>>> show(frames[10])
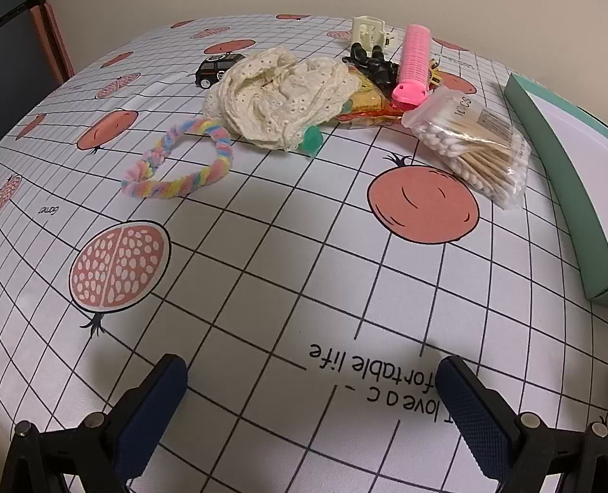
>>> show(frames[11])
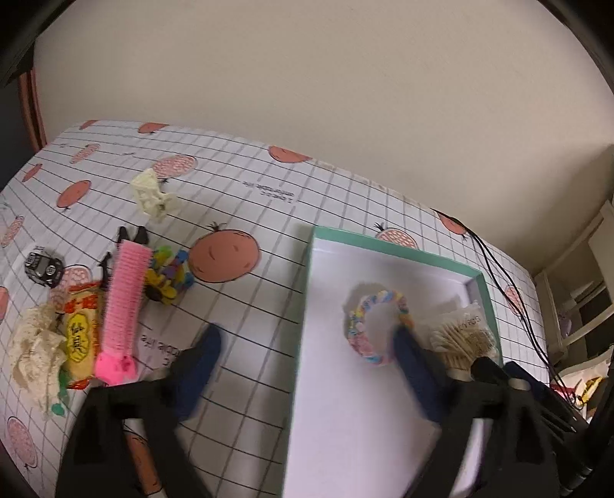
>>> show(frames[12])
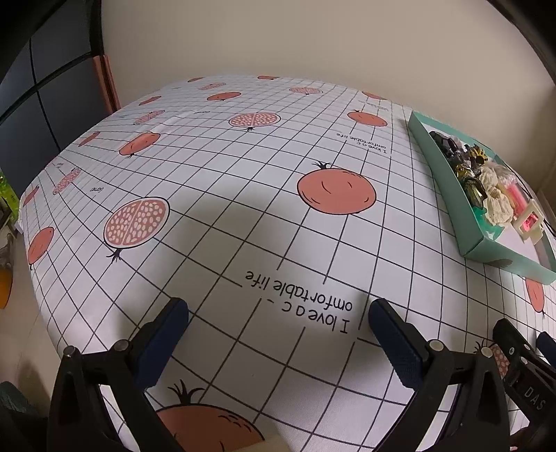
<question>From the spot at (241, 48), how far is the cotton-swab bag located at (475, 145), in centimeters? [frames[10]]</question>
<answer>32.8 centimeters</answer>
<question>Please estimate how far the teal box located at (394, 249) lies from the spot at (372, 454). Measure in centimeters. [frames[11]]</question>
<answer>19.8 centimeters</answer>
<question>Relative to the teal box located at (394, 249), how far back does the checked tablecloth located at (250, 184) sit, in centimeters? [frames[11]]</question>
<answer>4.6 centimeters</answer>
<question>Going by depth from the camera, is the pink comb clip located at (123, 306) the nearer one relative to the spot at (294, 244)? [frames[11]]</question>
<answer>yep</answer>
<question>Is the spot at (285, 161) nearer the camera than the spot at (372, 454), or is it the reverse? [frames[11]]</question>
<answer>the spot at (372, 454)</answer>
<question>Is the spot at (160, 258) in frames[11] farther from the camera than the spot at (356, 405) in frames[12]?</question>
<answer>yep</answer>
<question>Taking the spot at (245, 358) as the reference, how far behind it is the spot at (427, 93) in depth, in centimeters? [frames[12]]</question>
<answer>25.7 centimeters</answer>
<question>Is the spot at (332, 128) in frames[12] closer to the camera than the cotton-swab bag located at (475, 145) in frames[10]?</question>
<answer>nope</answer>
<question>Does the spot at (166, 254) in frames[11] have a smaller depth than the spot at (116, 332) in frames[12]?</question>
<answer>nope</answer>
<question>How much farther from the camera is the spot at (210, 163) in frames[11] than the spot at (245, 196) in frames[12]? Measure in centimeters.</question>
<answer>12.5 centimeters</answer>
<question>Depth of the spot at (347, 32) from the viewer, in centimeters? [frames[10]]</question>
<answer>36.3 centimeters</answer>
